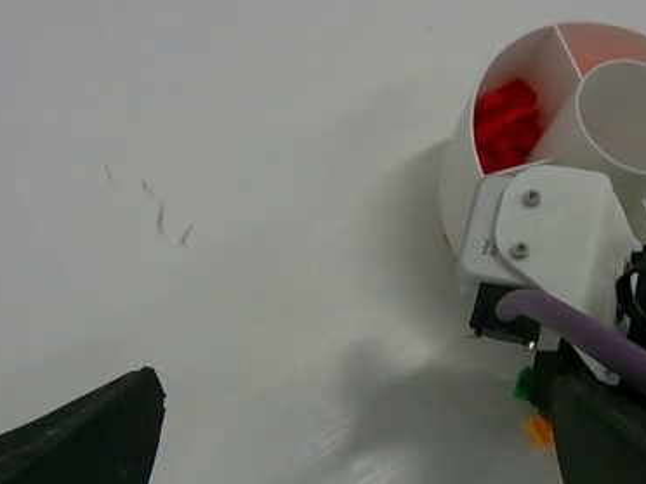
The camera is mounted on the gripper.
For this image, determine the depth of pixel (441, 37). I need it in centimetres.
Approximately 46.2 cm.
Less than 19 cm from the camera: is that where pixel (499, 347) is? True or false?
false
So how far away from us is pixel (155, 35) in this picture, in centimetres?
44.2 cm, roughly.
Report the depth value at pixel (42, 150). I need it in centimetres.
I'd estimate 40.4 cm.
